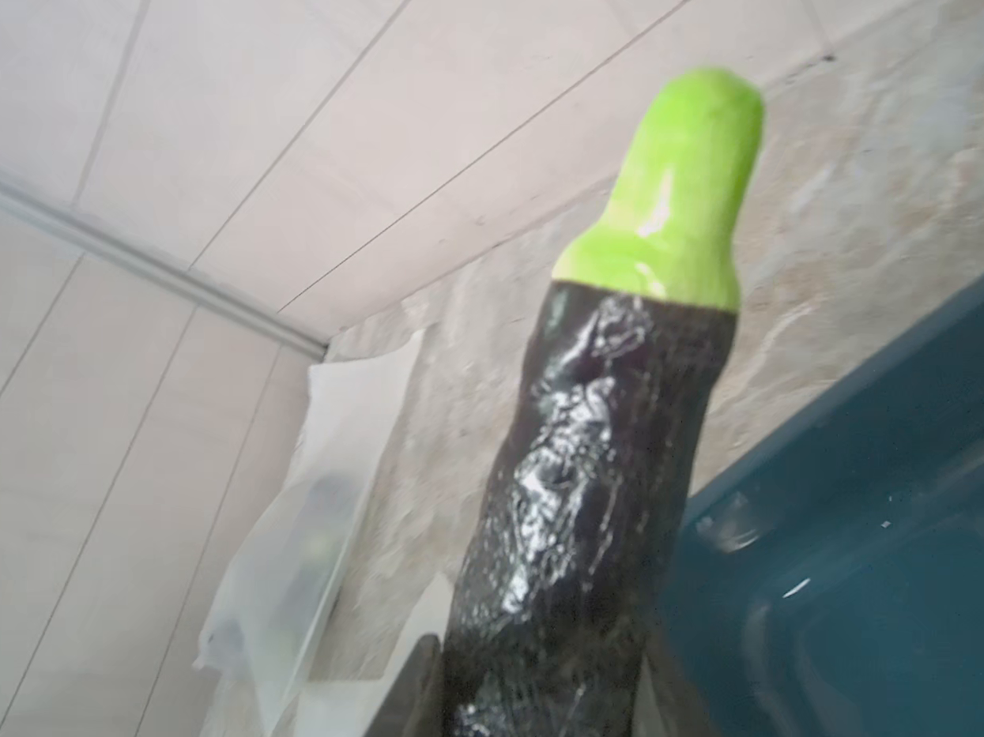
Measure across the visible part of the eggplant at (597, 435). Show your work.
Real size ≈ 2.7 cm
Edges: (514, 416), (694, 458)
Size in the image = √((694 - 514)² + (458 - 416)²) = 185 px
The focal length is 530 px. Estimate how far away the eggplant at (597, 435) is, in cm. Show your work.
Depth = focal length × real size / size in the image = 530 × 2.7 / 185 = 7.7 cm
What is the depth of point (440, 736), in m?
0.077
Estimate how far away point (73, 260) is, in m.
0.660
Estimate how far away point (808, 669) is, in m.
0.219
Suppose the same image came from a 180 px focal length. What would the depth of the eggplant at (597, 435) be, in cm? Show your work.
Depth = focal length × real size / size in the image = 180 × 2.7 / 185 = 2.6 cm
